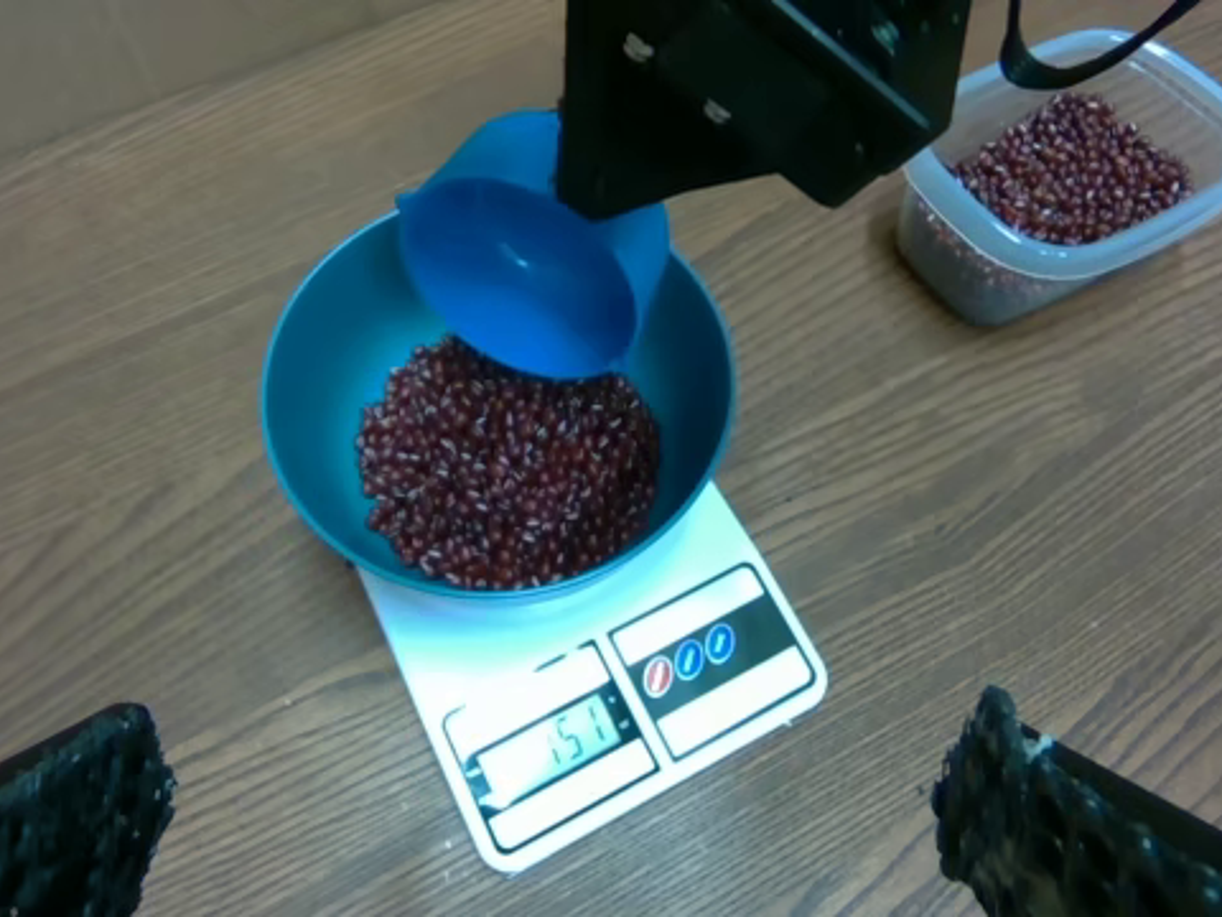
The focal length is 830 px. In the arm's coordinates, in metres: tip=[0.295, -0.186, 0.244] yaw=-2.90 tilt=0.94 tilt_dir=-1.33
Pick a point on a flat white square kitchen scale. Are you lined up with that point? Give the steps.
Flat white square kitchen scale: pixel (630, 727)
Going straight down, the gripper lands at: (560, 852)
Offset right in the picture: about 0.026 m
Offset up in the picture: about 0.044 m
Picture right, in the arm's axes = (cos(yaw), sin(yaw)) = (cos(-2.90), sin(-2.90)) = (-0.971, -0.239)
Picture up, in the arm's axes = (-sin(yaw), cos(yaw)) = (0.239, -0.971)
Move = offset right * picture right + offset up * picture up = 0.026 * (-0.971, -0.239) + 0.044 * (0.239, -0.971) = (-0.015, -0.049) m
Goal = tip + move = (0.295, -0.186) + (-0.015, -0.049) = (0.280, -0.235) m
Distance to move = sqrt((-0.015)^2 + (-0.049)^2) = 0.051 m
Lined up (within 0.02 m)? 0.051 >= 0.02, so no
